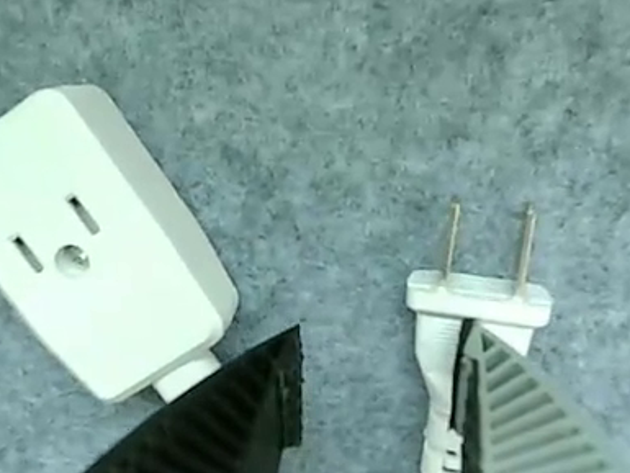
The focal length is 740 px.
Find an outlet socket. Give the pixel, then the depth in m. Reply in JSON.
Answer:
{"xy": [79, 239], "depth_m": 0.123}

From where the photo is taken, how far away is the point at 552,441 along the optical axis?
0.10 m

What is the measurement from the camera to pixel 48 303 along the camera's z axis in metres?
0.13

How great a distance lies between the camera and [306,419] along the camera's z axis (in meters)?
0.14

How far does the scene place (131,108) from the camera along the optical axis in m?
0.14

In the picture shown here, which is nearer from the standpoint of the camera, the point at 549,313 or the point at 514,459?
the point at 514,459

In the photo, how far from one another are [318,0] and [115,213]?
0.05m

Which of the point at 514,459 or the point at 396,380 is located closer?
the point at 514,459

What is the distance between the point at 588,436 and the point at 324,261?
0.190ft

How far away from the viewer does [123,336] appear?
0.13 metres

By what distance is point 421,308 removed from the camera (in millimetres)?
132

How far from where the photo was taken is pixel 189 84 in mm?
136

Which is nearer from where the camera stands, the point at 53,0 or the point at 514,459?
the point at 514,459

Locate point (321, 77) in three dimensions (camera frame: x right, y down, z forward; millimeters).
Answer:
(1, -28, 132)

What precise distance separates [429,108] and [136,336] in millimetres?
64

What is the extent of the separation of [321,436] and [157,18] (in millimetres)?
84

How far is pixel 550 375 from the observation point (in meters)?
0.13

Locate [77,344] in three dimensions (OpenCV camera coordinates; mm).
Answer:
(-40, 18, 127)
